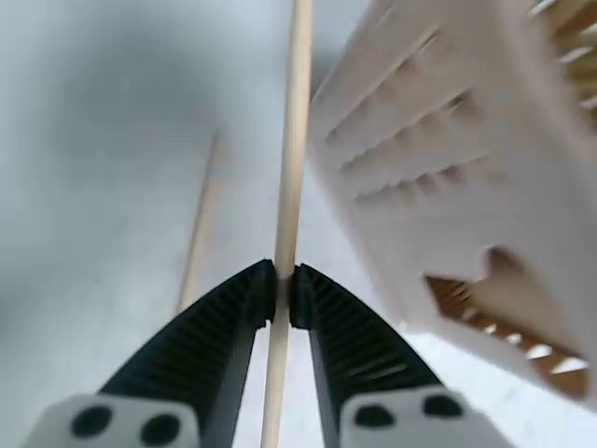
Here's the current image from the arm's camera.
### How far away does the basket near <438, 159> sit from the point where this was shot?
12 centimeters.

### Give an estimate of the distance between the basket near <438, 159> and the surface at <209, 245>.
About 13 centimeters apart.

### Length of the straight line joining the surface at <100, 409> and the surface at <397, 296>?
Just about 17 centimeters.

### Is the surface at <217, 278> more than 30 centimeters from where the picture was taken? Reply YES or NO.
NO

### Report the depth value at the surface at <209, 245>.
About 21 centimeters.

